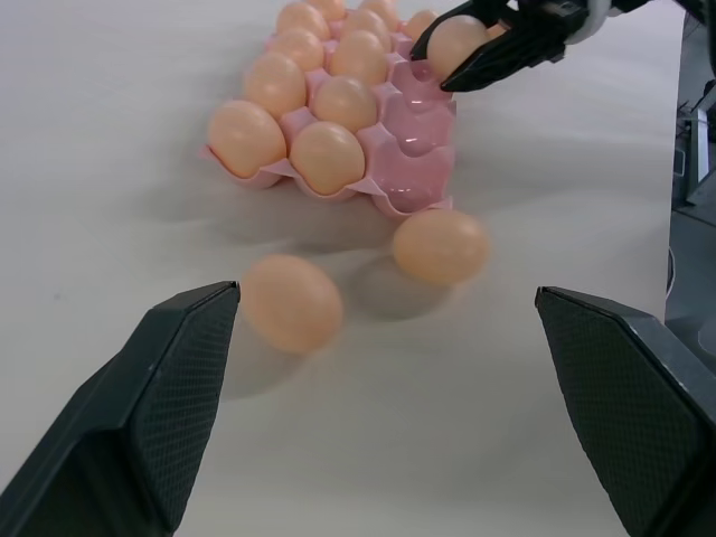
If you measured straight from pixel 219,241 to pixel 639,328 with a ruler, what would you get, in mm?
215 mm
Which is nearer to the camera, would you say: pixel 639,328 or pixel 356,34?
pixel 639,328
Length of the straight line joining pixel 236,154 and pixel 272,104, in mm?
36 mm
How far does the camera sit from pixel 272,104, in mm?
252 mm
